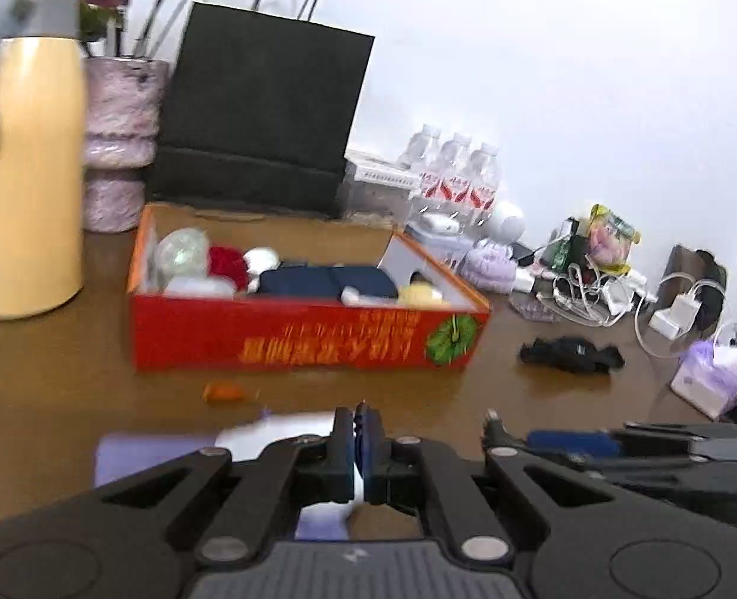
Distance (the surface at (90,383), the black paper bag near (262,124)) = 382mm.
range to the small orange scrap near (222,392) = 300mm.
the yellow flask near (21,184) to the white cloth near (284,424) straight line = 281mm.
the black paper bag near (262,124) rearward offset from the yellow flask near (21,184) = 258mm.
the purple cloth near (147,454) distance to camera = 229mm.
